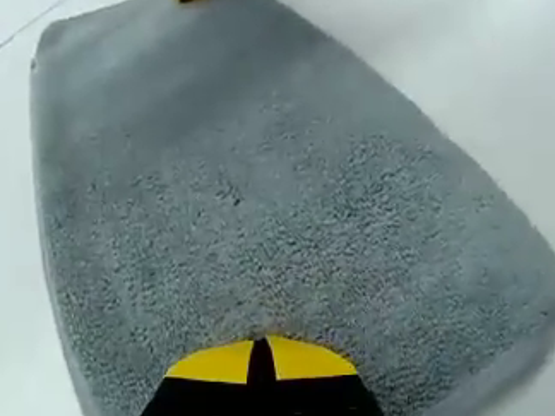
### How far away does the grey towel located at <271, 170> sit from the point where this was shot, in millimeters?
~174 millimeters.

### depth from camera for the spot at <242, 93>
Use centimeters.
~20.3 centimeters.

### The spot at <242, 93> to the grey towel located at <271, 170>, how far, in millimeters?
~59 millimeters.

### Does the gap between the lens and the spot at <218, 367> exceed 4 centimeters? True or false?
True.

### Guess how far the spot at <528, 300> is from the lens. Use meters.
~0.127 meters.

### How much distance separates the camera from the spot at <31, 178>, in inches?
~7.5 inches.

